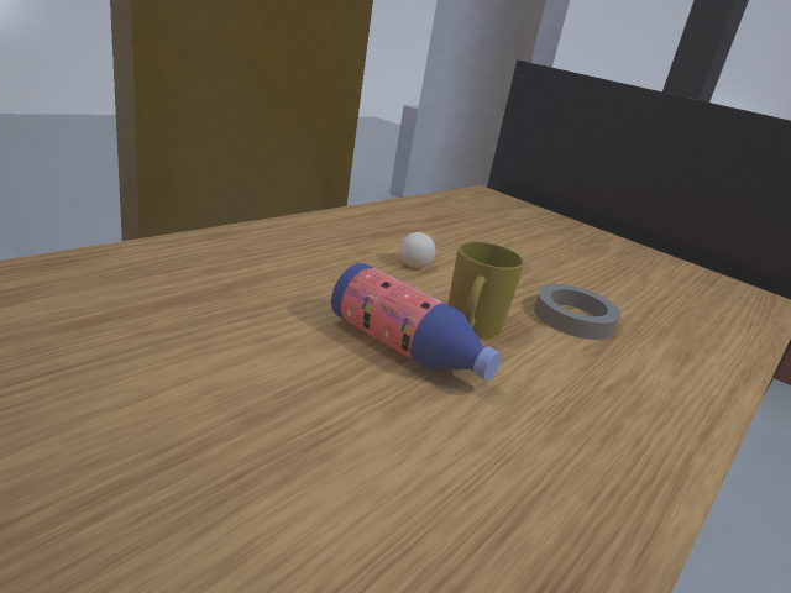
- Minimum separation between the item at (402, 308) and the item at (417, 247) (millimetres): 137 mm
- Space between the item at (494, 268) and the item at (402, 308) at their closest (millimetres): 13 mm
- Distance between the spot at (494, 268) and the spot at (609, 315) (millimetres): 205 mm
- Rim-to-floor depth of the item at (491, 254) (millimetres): 88 mm
